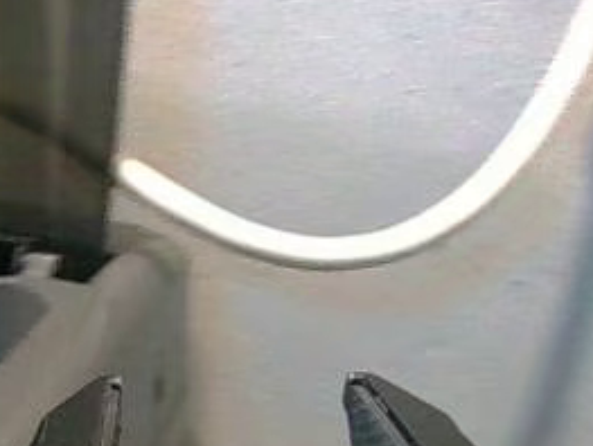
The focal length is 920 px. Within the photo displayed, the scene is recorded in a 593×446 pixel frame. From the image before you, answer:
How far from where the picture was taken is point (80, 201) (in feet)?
1.576

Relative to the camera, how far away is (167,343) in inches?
20.03

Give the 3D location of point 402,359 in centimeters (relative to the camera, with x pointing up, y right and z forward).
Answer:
(-8.6, 6.5, 58.7)

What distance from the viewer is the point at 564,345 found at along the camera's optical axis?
576mm

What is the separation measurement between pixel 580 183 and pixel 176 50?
0.242 m

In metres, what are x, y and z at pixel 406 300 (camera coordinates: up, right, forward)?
(-0.048, 0.066, 0.578)

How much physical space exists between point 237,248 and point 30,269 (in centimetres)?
13.0

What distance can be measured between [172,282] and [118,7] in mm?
147

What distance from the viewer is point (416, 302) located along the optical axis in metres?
0.578

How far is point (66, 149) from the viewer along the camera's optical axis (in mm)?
478

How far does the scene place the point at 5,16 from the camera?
1.534 ft

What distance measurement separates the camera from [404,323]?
582mm

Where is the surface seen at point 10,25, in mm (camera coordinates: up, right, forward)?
(104, -149, 469)

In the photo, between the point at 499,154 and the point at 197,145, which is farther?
the point at 197,145

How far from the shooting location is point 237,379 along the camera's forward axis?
0.592m

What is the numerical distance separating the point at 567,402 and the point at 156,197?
0.282 m

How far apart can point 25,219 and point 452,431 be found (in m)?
0.425

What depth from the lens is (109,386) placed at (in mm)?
99

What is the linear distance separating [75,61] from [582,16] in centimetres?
25.8
